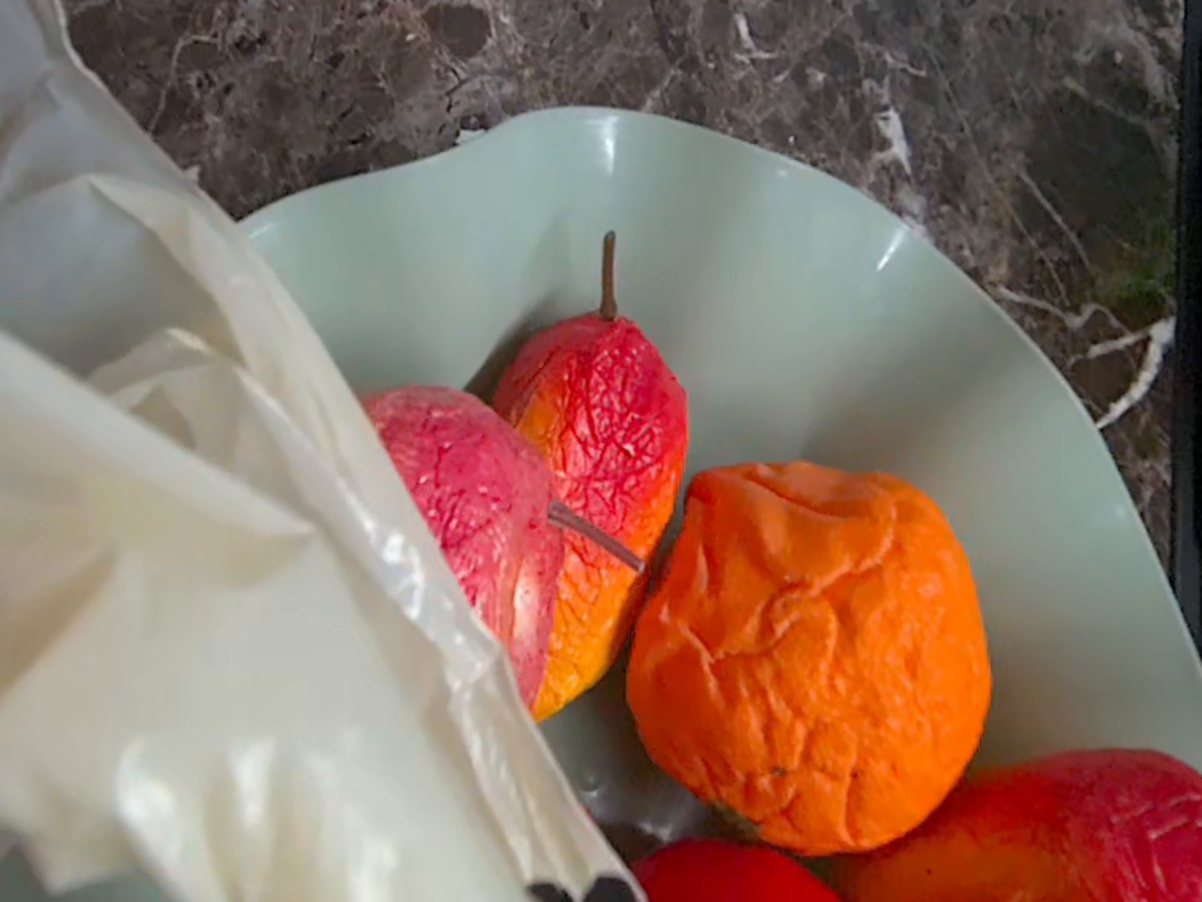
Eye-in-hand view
Input: How do I get the pale green wavy-rimmed dish at (x=846, y=352) to the location of the orange fruit at (x=814, y=640)? Answer in camera directions: left/right, up/down, forward/back.
Output: Left: 1.8 centimetres, down: 4.6 centimetres, back: 4.9 centimetres.
Input: Is the 4 centimetres opening of the gripper wide enough for the orange fruit at (x=814, y=640)? Yes or no?
Output: No.
